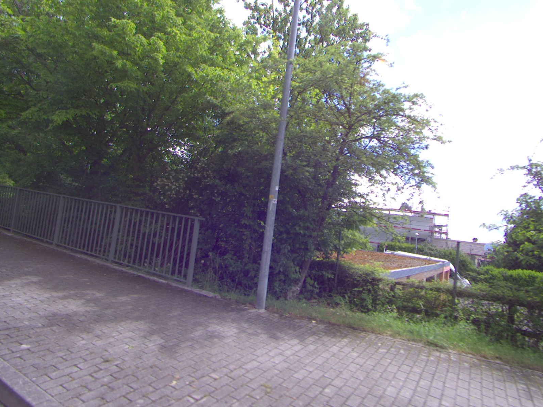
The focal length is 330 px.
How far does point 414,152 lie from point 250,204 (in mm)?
2964

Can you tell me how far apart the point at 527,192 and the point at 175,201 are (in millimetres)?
6383

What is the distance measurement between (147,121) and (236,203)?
3.12 metres

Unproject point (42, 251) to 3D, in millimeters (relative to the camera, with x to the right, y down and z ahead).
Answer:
(-4674, 957, 7072)

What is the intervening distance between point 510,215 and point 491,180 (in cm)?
68

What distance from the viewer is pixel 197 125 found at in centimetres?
841

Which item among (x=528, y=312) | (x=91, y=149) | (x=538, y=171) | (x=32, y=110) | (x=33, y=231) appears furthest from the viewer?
(x=91, y=149)

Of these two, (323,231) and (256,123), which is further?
(323,231)

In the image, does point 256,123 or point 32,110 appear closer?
point 256,123

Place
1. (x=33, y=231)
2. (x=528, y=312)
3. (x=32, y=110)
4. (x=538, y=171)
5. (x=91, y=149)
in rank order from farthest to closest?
(x=91, y=149), (x=33, y=231), (x=32, y=110), (x=538, y=171), (x=528, y=312)

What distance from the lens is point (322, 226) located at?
6417 mm

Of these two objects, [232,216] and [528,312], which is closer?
[528,312]

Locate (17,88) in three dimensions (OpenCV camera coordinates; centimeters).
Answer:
(-634, -277, 875)

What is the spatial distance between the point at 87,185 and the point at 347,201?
22.2ft

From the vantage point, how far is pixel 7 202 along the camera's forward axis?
29.4 ft

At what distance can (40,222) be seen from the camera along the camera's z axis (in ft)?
26.1

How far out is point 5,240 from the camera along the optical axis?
26.0ft

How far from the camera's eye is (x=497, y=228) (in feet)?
19.7

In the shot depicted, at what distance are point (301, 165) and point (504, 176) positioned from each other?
3666 mm

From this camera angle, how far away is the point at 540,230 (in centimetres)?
534

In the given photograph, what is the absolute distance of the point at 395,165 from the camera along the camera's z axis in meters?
5.87

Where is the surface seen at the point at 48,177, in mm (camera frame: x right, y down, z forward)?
(-6811, -766, 10598)

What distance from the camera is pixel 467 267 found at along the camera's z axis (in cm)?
2899
